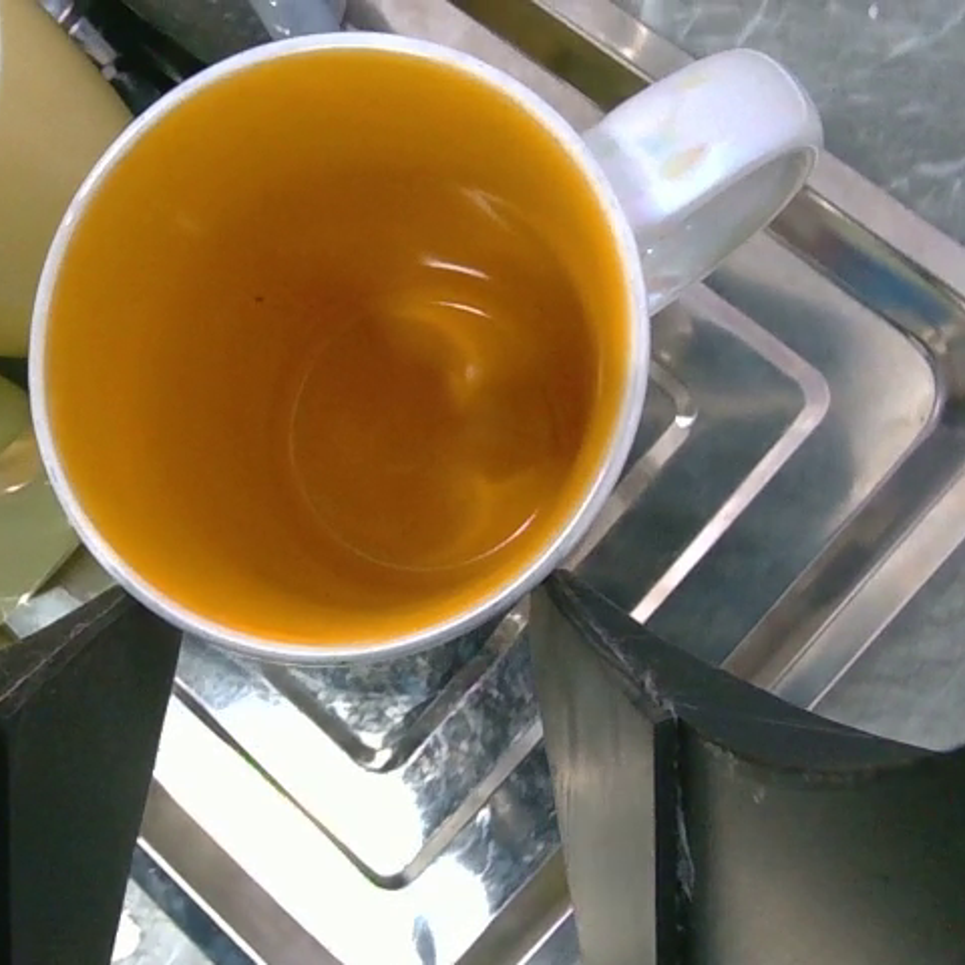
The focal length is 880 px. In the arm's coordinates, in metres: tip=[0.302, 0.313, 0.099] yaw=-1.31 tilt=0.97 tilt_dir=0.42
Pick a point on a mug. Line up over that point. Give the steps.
Mug: at (364, 270)
Spot straight below the gripper: (356, 588)
Error right in the picture ≈ -0.004 m
Error up in the picture ≈ 0.063 m
Picture right, in the arm's axes = (cos(yaw), sin(yaw)) = (cos(-1.31), sin(-1.31)) = (0.258, -0.966)
Picture up, in the arm's axes = (-sin(yaw), cos(yaw)) = (0.966, 0.258)
Move = error right × picture right + error up × picture up = -0.004 × (0.258, -0.966) + 0.063 × (0.966, 0.258) = (0.060, 0.020) m
Goal = tip + move = (0.302, 0.313) + (0.060, 0.020) = (0.362, 0.333) m
Distance to move = √(0.060² + 0.020²) = 0.063 m
Lined up before moving (within 0.02 m)? 0.063 ≥ 0.02, so no
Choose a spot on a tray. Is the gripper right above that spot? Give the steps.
Tray: at (346, 843)
Spot straight below the gripper: (356, 588)
Error right in the picture ≈ -0.026 m
Error up in the picture ≈ -0.072 m
Picture right, in the arm's axes = (cos(yaw), sin(yaw)) = (cos(-1.31), sin(-1.31)) = (0.258, -0.966)
Picture up, in the arm's axes = (-sin(yaw), cos(yaw)) = (0.966, 0.258)
Move = error right × picture right + error up × picture up = -0.026 × (0.258, -0.966) + (-0.072) × (0.966, 0.258) = (-0.076, 0.007) m
Goal = tip + move = (0.302, 0.313) + (-0.076, 0.007) = (0.226, 0.320) m
Distance to move = √((-0.076)² + 0.007²) = 0.076 m
Lined up (within 0.02 m)? 0.076 ≥ 0.02, so no
